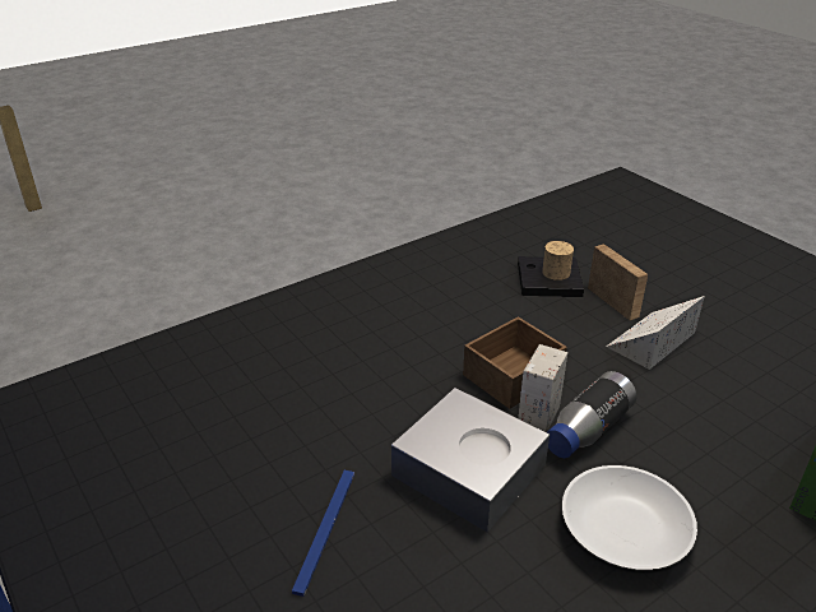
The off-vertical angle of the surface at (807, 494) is 0°.
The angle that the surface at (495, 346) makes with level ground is 90°.
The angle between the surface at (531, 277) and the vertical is 90°.
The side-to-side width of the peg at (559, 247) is 3 cm.
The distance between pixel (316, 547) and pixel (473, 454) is 16 cm.
